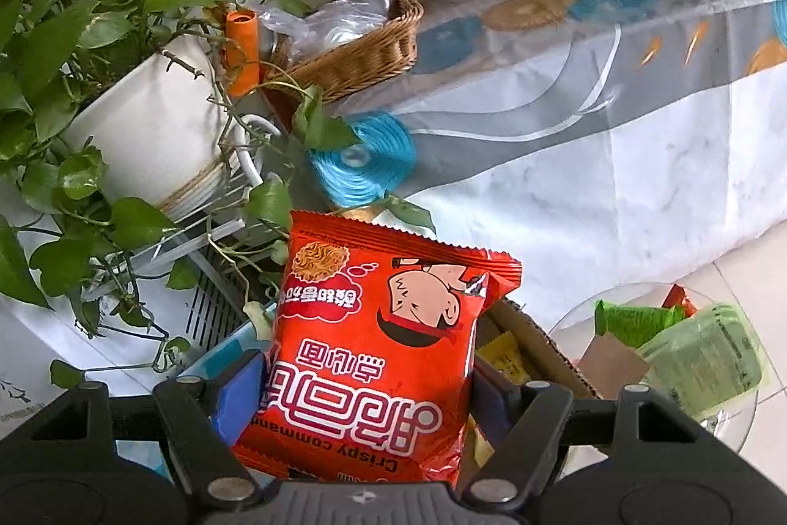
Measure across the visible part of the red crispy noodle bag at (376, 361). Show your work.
True size ≈ 5.9 cm
Opposite edges: (272, 335), (469, 385)
Size in the image = √((469 - 272)² + (385 - 335)²) = 203 px
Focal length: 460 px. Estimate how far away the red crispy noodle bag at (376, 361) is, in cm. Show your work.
Distance from the camera = focal length × true size / size in the image = 460 × 5.9 / 203 = 13.4 cm
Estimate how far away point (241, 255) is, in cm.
40.2
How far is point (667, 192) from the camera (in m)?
0.471
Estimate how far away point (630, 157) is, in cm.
44.1
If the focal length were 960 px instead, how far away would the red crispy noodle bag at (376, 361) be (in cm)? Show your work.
Distance from the camera = focal length × true size / size in the image = 960 × 5.9 / 203 = 27.9 cm
